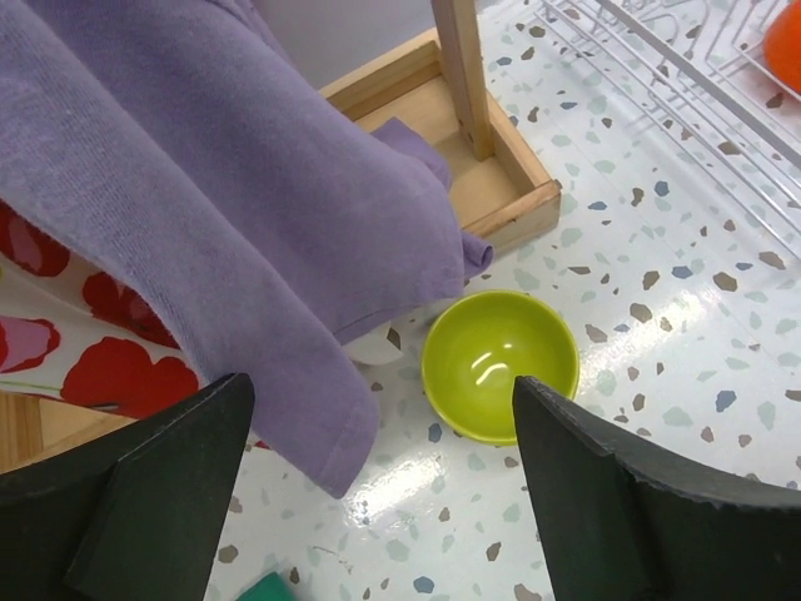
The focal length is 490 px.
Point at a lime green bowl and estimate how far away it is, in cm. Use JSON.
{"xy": [496, 337], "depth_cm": 38.6}
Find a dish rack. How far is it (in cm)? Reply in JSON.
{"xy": [680, 65], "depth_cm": 34.5}
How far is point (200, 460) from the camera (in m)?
0.11
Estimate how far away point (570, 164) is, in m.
0.46
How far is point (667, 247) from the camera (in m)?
0.41
